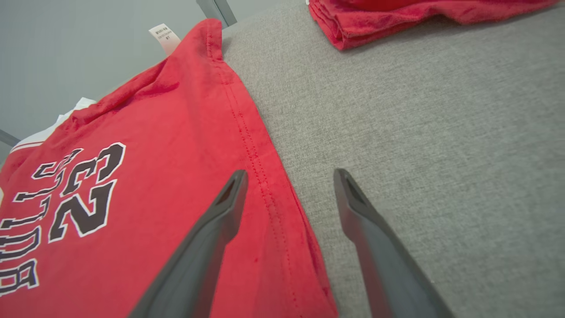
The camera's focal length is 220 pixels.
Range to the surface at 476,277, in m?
about 0.080 m
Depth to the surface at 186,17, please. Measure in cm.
about 57.2 cm
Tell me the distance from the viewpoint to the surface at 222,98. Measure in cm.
about 16.7 cm
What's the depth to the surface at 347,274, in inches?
about 3.8 in
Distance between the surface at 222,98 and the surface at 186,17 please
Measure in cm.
about 56.6 cm
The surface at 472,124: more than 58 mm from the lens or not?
yes
